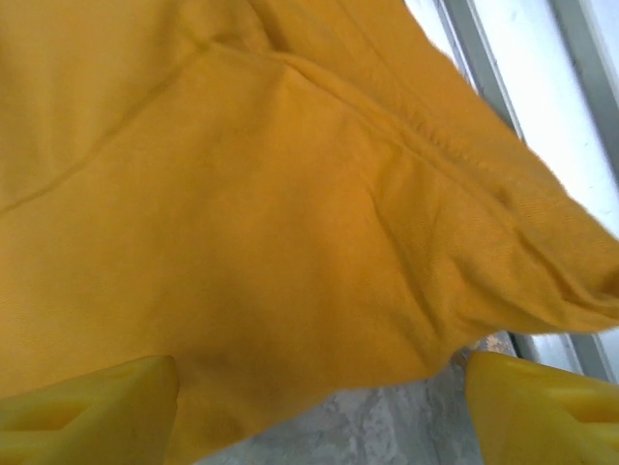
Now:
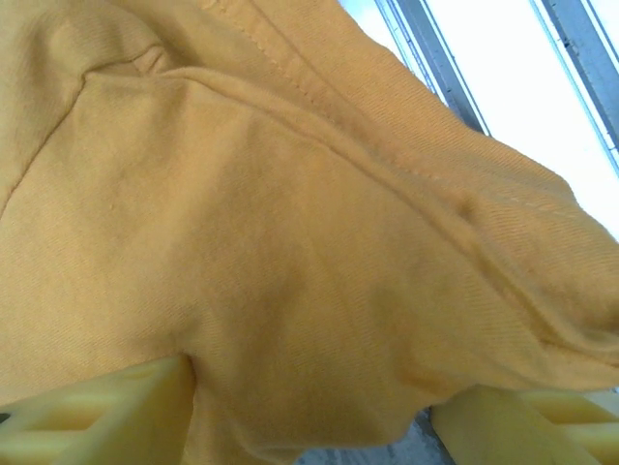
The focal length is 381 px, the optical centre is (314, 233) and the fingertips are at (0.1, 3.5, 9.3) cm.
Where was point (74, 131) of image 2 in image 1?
[182, 90]
